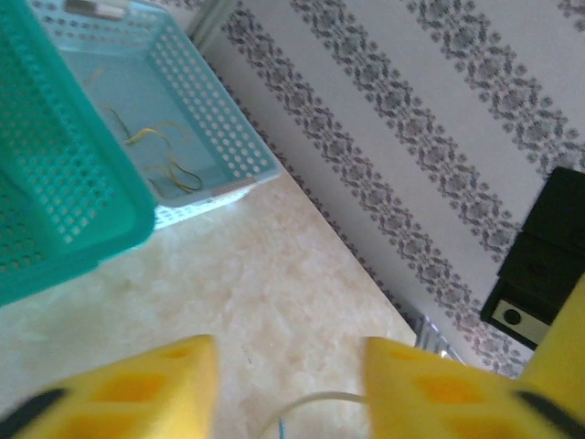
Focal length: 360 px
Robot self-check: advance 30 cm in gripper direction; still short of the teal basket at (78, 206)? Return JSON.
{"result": false}
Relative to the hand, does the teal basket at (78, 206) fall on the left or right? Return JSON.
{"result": "left"}
